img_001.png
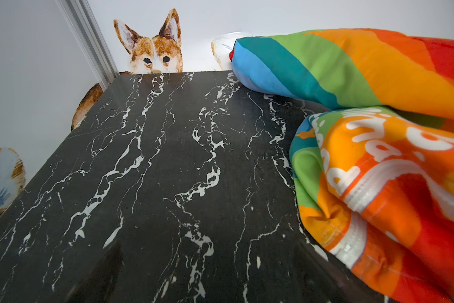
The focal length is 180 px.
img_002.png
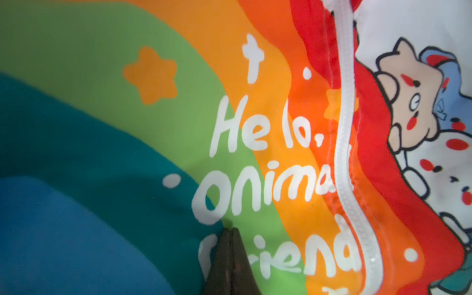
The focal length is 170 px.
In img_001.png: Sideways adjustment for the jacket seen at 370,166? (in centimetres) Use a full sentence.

Seen from the wrist camera, the jacket seen at 370,166 is offset from the fingertips by 12.6 cm to the right.

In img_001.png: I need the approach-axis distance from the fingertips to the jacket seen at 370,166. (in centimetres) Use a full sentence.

Looking down the gripper's axis, the fingertips are behind the jacket seen at 370,166 by 5.5 cm.

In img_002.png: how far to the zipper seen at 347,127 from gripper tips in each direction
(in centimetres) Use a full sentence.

I can touch the zipper seen at 347,127 with my fingertips by moving 7.7 cm to the right, 4.8 cm up and 4.0 cm forward.

